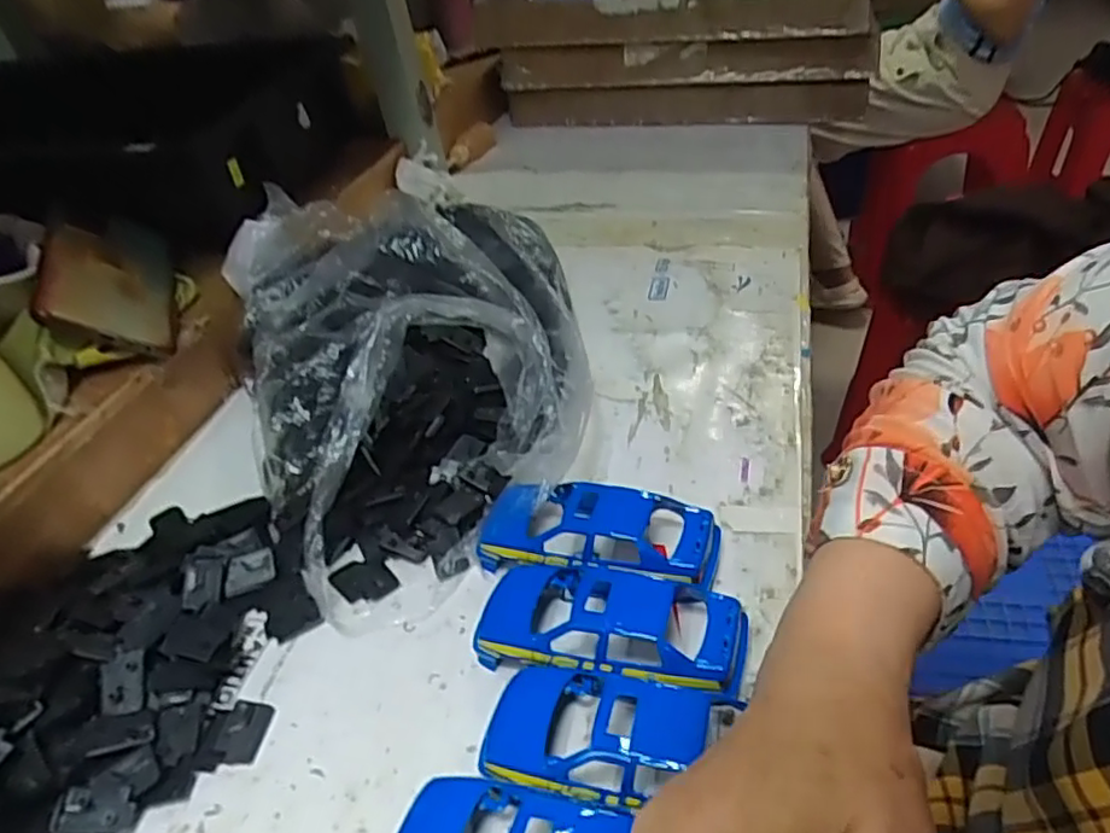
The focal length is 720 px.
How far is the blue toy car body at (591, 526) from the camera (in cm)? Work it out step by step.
Opposite edges: (482, 523), (720, 541)
True span ≈ 12.8 cm
Apparent span = √((720 - 482)² + (541 - 523)²) = 239 px
Distance from the camera = focal length × true span / apparent span = 720 × 12.8 / 239 = 38.6 cm
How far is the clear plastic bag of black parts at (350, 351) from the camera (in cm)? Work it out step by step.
Opposite edges: (274, 190), (362, 632)
True span ≈ 30.8 cm
Apparent span = √((362 - 274)² + (632 - 190)²) = 451 px
Distance from the camera = focal length × true span / apparent span = 720 × 30.8 / 451 = 49.2 cm
